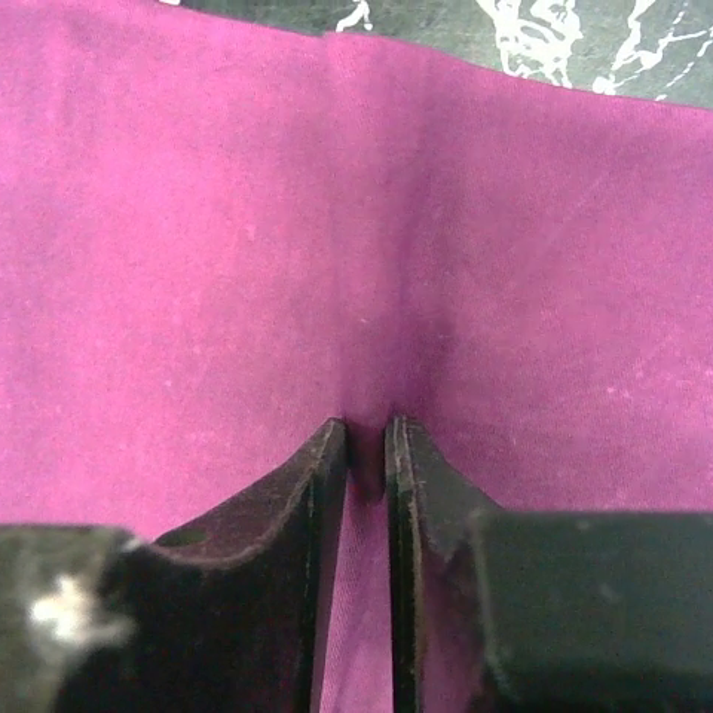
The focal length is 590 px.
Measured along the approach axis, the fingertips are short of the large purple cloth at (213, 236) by 3.3 cm.
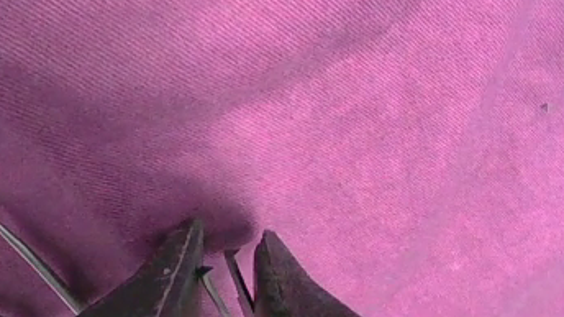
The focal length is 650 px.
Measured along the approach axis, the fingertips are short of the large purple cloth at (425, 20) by 3.4 cm.
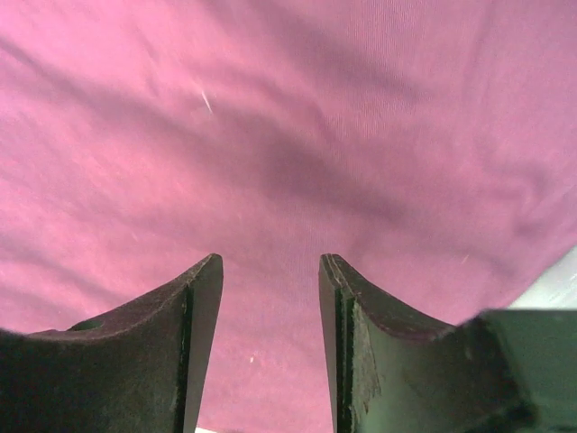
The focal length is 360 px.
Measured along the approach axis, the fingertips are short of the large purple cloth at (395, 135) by 4.9 cm.
